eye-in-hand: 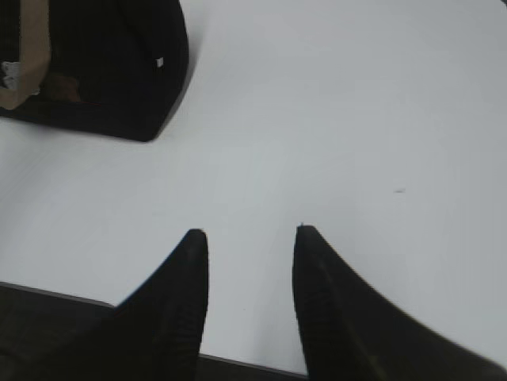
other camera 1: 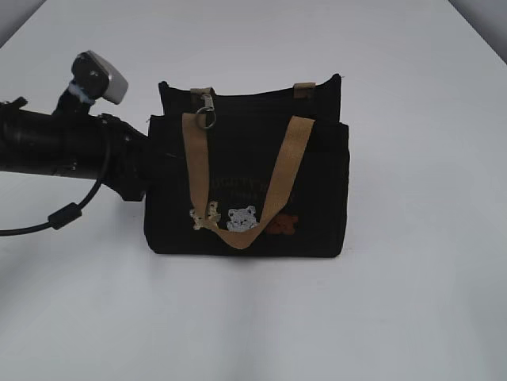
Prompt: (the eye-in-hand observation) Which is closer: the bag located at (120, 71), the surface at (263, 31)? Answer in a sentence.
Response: Comparing how far the bag located at (120, 71) and the surface at (263, 31) are from the camera, the nearer is the bag located at (120, 71).

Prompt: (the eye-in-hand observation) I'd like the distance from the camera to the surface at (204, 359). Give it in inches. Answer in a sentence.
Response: From the look of it, the surface at (204, 359) is 11.7 inches from the camera.

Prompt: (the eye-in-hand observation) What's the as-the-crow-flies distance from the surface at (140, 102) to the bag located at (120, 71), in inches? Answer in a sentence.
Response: The real-world distance between the surface at (140, 102) and the bag located at (120, 71) is approximately 1.4 inches.

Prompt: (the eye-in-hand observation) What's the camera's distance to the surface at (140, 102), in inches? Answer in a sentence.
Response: The surface at (140, 102) has a depth from the camera of 15.4 inches.

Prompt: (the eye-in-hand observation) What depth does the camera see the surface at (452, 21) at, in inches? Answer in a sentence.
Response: The surface at (452, 21) lies at roughly 20.5 inches from the camera.

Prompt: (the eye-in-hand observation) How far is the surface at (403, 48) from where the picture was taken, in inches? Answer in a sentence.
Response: From the lens, the surface at (403, 48) is about 19.3 inches away.

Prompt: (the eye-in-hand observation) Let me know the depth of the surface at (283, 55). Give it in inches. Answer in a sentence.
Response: The surface at (283, 55) is at a depth of 19.0 inches.

